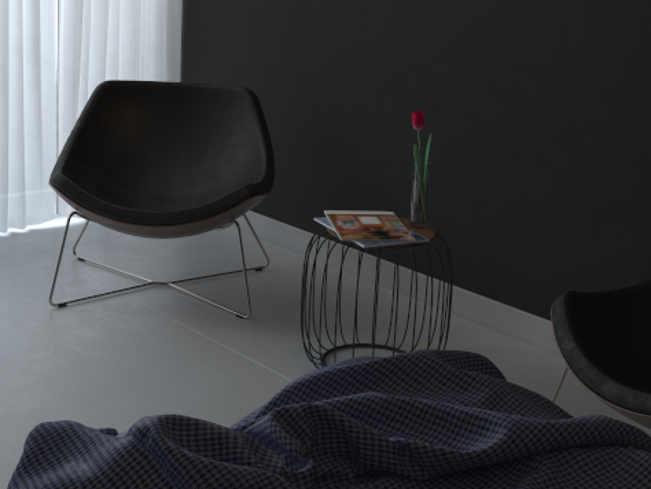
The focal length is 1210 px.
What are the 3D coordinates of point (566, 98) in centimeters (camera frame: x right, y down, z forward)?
(74, -45, 380)

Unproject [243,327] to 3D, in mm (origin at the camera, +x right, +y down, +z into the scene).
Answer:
(-272, 274, 4041)

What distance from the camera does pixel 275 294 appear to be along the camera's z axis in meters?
4.38

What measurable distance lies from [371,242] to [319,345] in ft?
1.17

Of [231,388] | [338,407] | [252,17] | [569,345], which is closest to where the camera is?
[338,407]

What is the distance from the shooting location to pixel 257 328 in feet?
13.2

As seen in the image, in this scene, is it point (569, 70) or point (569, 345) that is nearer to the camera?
point (569, 345)

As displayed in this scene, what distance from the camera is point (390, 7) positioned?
4.29 metres

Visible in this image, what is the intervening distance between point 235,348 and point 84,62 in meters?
1.68

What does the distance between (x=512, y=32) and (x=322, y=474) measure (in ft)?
7.68

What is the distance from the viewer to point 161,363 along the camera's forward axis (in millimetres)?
3703

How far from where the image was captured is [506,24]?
393 cm

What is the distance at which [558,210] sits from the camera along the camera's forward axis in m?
3.90

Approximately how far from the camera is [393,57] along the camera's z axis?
4.32 metres

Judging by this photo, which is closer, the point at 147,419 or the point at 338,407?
the point at 147,419

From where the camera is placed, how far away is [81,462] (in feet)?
5.92

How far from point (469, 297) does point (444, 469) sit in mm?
2345

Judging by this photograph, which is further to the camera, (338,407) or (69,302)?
(69,302)

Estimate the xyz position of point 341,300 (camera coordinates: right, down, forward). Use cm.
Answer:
(5, 20, 436)

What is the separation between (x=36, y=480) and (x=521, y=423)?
744 millimetres

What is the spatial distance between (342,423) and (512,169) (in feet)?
7.35

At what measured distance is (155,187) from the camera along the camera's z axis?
442 centimetres

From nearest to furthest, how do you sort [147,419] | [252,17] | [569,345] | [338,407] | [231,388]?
[147,419]
[338,407]
[569,345]
[231,388]
[252,17]
